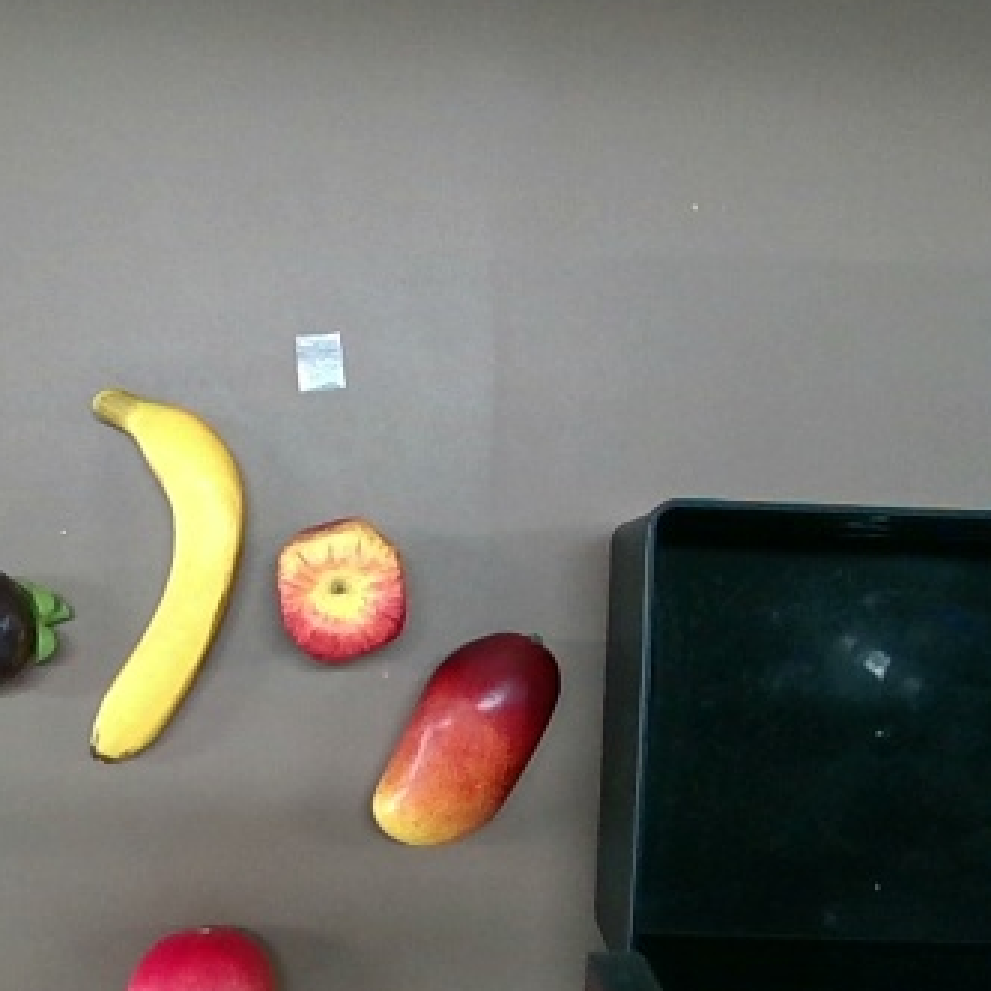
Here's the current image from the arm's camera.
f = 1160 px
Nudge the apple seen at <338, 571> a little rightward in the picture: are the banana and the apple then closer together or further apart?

further apart

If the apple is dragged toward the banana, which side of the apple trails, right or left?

right

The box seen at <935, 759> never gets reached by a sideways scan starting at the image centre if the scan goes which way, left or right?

left

